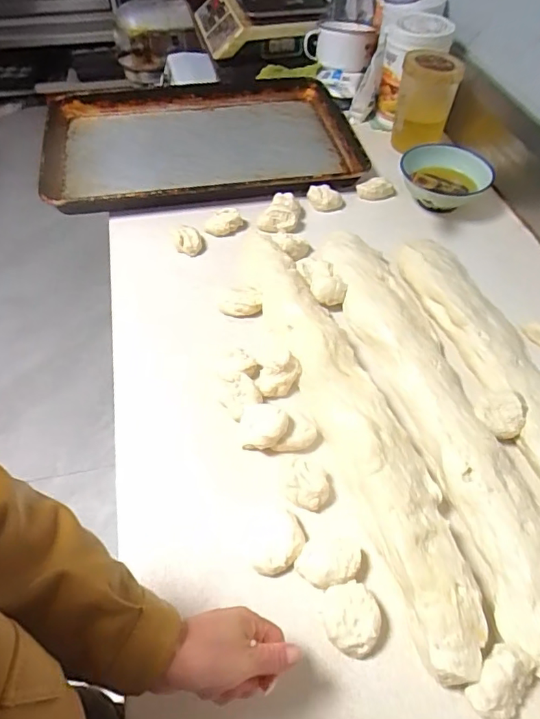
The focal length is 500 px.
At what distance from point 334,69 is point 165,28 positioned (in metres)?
0.886

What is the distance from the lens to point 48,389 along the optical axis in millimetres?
1725

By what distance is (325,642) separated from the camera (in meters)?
0.482

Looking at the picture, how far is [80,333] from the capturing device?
5.958 feet

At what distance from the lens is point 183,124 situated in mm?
1151

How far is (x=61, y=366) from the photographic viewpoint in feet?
5.795

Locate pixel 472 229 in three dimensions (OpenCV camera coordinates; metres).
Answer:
(0.353, -0.228, 0.866)

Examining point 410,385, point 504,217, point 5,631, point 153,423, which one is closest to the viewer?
point 5,631

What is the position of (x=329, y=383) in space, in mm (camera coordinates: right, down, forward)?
(76, 31, 635)

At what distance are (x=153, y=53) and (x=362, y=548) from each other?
1984 mm

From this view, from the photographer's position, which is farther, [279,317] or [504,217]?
[504,217]

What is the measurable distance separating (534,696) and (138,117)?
124.1 cm

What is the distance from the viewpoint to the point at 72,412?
1.643m

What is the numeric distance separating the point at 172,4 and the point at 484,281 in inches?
64.44

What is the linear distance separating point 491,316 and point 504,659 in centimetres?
43.1

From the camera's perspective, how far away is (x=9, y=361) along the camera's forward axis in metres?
1.832

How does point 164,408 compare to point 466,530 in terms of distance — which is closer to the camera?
point 466,530

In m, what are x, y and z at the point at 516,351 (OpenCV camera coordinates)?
(0.331, -0.011, 0.667)

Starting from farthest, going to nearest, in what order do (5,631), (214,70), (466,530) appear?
(214,70)
(466,530)
(5,631)

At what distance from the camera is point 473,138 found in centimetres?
115.7

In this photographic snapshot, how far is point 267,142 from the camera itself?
109.3 centimetres

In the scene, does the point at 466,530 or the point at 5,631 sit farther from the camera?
the point at 466,530

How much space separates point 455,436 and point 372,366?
0.533ft
